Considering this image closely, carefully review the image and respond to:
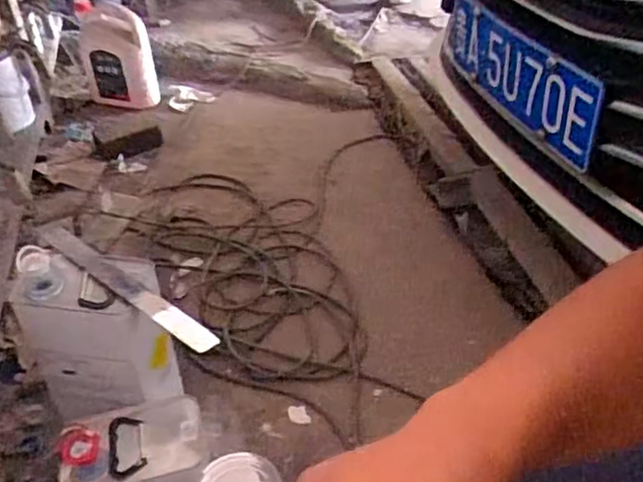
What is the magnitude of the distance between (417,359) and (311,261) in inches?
12.84

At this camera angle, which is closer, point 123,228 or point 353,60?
point 123,228

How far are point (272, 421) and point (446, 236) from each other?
2.123ft

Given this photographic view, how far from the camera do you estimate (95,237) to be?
4.348 ft

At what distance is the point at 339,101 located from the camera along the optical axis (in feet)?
6.39

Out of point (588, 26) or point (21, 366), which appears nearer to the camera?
point (588, 26)

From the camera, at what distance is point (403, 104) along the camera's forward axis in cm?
185.9

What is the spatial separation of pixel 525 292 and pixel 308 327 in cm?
49.3

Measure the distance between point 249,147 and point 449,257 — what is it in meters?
0.66

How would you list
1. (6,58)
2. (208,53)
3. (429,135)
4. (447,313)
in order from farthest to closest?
(208,53) > (429,135) > (6,58) > (447,313)

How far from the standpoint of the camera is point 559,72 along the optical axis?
2.898 feet

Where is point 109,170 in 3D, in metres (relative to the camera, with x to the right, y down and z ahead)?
(-0.546, -0.182, 1.618)

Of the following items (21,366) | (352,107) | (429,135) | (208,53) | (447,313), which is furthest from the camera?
(208,53)

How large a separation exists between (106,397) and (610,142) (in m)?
0.77

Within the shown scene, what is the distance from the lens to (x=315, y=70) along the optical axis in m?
2.04

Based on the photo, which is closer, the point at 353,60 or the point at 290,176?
the point at 290,176

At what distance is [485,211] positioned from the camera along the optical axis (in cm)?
149.0

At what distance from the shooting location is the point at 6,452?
38.21 inches

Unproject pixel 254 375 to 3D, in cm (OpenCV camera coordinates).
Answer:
(-11.3, 22.8, 106.4)

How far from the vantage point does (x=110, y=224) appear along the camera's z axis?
135.2cm

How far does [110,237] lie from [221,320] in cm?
35.5

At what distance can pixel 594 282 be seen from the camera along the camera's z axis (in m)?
0.39

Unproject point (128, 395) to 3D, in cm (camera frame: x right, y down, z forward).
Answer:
(-26.9, 21.6, 87.7)
